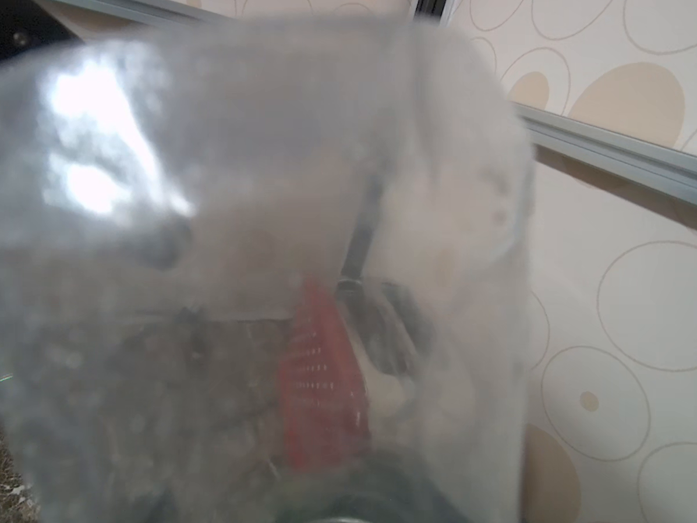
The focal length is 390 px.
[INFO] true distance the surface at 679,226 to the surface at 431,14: 42.5cm
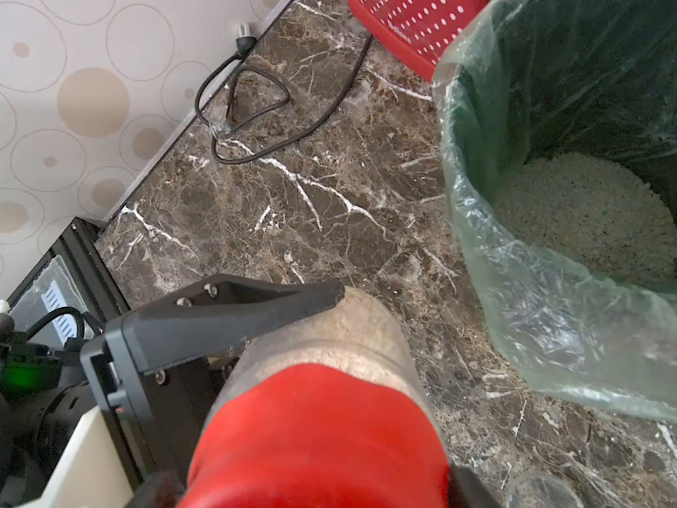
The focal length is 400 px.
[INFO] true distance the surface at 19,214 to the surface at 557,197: 75.7cm
